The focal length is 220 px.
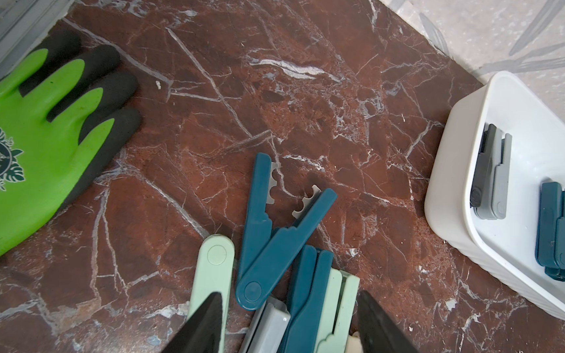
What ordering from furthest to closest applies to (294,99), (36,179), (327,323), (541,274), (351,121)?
(541,274), (351,121), (294,99), (327,323), (36,179)

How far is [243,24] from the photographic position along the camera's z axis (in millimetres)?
272

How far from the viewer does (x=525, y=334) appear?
333 mm

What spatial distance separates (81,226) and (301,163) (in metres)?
0.217

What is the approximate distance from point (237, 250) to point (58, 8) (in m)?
0.283

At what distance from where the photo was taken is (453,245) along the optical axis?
289mm

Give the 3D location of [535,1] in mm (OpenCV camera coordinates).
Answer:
(360, -233, 304)

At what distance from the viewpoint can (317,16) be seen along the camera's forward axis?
30.8 cm

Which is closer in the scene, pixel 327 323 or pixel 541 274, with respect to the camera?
pixel 327 323

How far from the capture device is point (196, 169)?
23.0 centimetres

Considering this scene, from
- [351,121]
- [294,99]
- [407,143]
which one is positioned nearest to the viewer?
[294,99]

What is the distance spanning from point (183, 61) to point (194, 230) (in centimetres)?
17.0

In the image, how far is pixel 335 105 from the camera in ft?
0.963

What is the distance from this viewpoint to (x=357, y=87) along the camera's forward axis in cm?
30.9

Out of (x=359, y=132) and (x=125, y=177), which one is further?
(x=359, y=132)

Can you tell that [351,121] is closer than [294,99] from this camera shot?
No

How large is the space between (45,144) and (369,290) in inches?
13.57

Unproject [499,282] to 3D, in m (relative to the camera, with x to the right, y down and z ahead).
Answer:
(0.344, 0.156, 0.334)

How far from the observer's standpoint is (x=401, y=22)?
0.356 m

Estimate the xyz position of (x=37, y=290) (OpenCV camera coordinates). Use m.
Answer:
(-0.196, 0.086, 0.181)

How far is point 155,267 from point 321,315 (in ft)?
0.548

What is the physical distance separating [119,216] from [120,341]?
0.327 ft

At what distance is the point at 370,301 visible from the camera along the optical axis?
0.084 m
